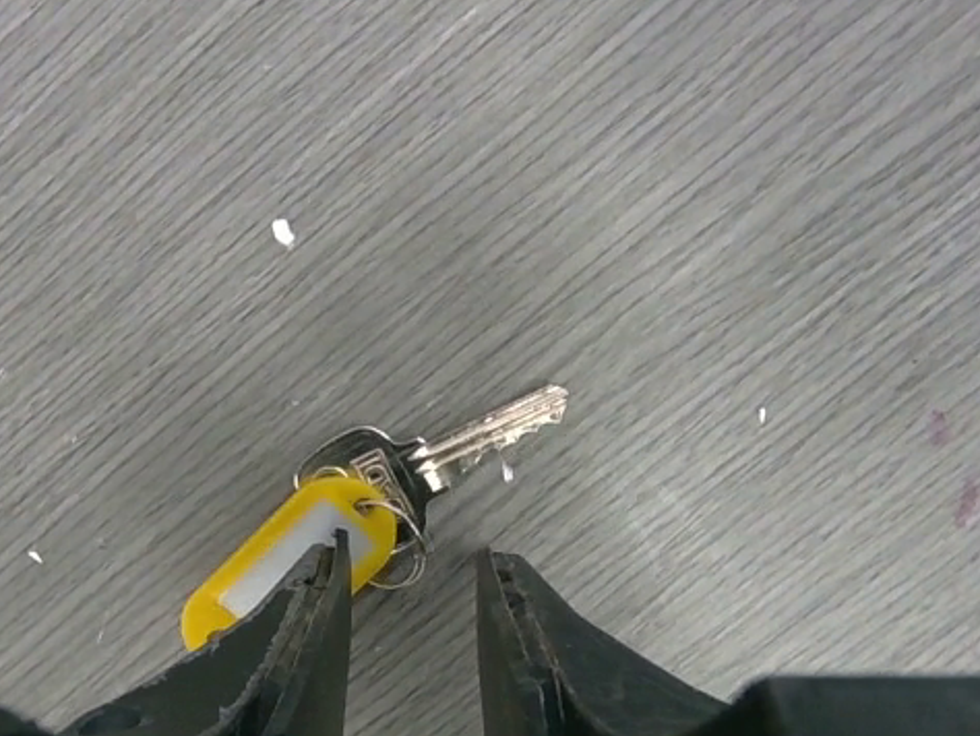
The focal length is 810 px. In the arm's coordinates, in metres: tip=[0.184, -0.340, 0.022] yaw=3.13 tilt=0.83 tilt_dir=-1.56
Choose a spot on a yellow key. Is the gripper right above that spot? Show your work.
Yellow key: at (321, 509)
Going straight down, the gripper lands at: (419, 566)
Offset right in the picture ~ -0.018 m
Offset up in the picture ~ 0.012 m
Picture right, in the arm's axes = (cos(yaw), sin(yaw)) = (cos(3.13), sin(3.13)) = (-1.000, 0.012)
Picture up, in the arm's axes = (-sin(yaw), cos(yaw)) = (-0.012, -1.000)
Move = offset right * picture right + offset up * picture up = -0.018 * (-1.000, 0.012) + 0.012 * (-0.012, -1.000) = (0.018, -0.012) m
Goal = tip + move = (0.184, -0.340) + (0.018, -0.012) = (0.202, -0.352) m
Length of the move = sqrt(0.018**2 + (-0.012)**2) = 0.022 m
Lined up (within 0.02 m)? 0.022 >= 0.02, so no
